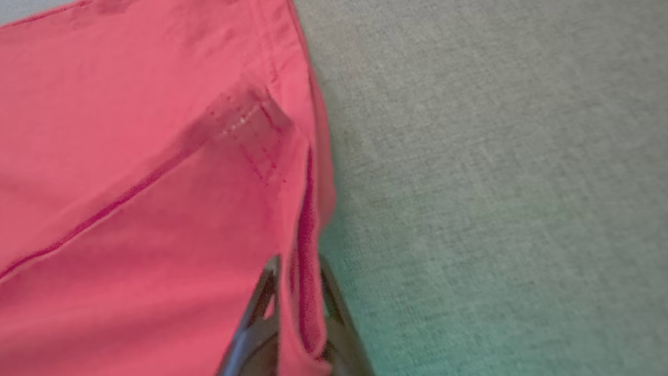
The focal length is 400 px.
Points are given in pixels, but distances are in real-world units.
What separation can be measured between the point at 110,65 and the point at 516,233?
18.4 centimetres

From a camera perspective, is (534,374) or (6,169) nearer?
(534,374)

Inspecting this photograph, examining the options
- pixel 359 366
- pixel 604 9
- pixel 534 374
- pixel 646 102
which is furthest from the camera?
pixel 604 9

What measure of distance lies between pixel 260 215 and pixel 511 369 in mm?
82

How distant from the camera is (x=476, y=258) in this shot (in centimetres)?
12.5

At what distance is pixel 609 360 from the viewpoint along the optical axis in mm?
109

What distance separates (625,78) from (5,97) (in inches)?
10.51

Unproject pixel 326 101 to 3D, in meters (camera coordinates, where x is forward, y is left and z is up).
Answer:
(0.163, 0.003, 0.033)

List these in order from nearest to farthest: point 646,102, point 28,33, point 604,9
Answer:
point 646,102 < point 604,9 < point 28,33

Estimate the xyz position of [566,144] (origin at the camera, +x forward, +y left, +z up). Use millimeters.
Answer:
(145, -78, 14)

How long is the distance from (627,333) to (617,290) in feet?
0.040

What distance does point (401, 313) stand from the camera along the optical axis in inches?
4.67

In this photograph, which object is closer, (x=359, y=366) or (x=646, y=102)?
(x=359, y=366)

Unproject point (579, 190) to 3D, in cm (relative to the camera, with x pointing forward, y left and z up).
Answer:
(13.5, -7.7, -0.1)

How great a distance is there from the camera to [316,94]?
158 mm

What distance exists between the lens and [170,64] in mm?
177

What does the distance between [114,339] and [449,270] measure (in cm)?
10.6

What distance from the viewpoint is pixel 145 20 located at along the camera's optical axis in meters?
0.196

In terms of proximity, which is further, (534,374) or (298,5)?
(298,5)

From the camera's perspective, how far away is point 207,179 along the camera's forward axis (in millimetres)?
112

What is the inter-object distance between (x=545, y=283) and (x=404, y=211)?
0.046m

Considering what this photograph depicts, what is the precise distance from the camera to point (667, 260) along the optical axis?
0.122m

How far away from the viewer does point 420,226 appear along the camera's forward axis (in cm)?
13.2
